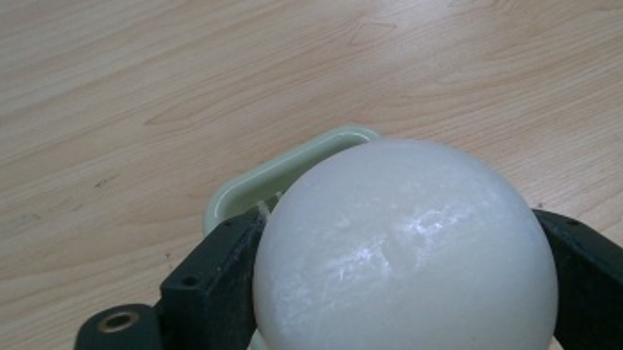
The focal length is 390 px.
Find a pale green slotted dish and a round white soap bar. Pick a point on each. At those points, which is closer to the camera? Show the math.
Pale green slotted dish: pixel (256, 187), depth ~ 16.0 cm
Round white soap bar: pixel (407, 286), depth ~ 6.9 cm
Compare the depths: 6.9 < 16.0
Closer: round white soap bar
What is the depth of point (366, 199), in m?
0.077
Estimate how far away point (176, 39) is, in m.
0.236
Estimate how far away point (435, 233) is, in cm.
7.2
